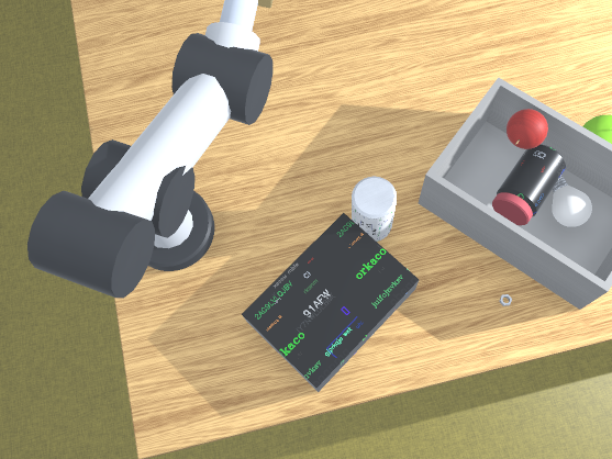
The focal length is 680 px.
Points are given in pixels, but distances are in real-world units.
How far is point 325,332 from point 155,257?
29.7 cm

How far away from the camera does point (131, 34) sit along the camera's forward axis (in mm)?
1247

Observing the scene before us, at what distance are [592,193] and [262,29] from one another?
0.641 metres

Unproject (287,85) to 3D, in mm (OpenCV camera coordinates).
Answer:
(-33, -254, 1194)

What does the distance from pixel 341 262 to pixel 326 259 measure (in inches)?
0.87

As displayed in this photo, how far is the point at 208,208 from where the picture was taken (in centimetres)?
109.5

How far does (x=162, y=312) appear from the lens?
3.534 feet

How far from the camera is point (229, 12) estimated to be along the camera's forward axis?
1.001 metres

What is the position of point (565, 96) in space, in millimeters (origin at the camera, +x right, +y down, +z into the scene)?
(444, -229, 1154)

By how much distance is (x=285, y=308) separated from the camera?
1002 millimetres

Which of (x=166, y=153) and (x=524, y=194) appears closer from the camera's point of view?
(x=166, y=153)

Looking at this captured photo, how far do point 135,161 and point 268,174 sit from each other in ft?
0.994

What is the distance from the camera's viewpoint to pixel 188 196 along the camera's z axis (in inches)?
38.11

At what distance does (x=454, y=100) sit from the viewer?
1.165 m

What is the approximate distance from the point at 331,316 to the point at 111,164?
374 millimetres

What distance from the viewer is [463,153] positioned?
3.704 ft

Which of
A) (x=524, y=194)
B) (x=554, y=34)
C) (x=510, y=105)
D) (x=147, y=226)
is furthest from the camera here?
(x=554, y=34)

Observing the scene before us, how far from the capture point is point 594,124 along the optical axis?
1.059 m

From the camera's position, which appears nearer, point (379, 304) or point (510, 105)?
point (379, 304)

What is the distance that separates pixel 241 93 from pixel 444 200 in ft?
1.125

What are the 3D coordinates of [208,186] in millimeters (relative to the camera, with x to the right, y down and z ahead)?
(-164, -73, 1141)

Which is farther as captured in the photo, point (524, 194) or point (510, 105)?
point (510, 105)

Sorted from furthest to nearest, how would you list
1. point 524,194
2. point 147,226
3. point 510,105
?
point 510,105
point 524,194
point 147,226
